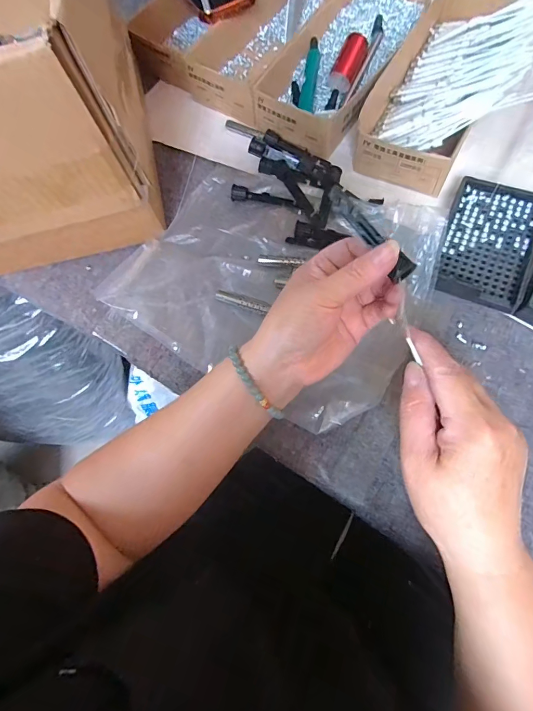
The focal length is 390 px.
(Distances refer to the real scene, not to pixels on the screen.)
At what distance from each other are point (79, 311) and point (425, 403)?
0.344m

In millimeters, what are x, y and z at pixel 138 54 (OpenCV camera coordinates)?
(-166, -390, 481)

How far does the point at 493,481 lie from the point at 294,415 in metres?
0.175

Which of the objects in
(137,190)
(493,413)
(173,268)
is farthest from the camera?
(173,268)

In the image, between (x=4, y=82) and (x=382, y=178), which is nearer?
(x=4, y=82)

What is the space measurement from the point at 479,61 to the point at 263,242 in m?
0.333

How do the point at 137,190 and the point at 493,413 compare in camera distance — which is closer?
the point at 493,413

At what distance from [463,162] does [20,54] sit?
43.4cm

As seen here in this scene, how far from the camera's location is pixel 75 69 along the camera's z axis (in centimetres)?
24.4

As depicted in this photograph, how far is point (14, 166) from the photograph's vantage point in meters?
0.293

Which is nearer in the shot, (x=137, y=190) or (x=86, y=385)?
(x=137, y=190)

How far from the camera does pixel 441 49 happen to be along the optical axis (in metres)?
0.458

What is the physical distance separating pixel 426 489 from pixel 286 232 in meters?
0.294

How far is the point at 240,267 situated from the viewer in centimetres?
40.5

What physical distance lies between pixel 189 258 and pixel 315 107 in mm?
252

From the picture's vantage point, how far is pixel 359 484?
33.0cm

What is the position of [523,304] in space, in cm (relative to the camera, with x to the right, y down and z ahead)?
(23.5, -4.8, 34.2)

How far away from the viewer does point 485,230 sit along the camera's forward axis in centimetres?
38.3

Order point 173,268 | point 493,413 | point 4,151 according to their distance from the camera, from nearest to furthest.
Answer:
point 493,413
point 4,151
point 173,268

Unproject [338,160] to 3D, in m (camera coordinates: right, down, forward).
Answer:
(0.088, -0.236, 0.449)

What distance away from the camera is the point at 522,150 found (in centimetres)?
42.8

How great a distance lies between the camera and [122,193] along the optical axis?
0.343 metres

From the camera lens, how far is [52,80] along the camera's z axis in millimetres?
238
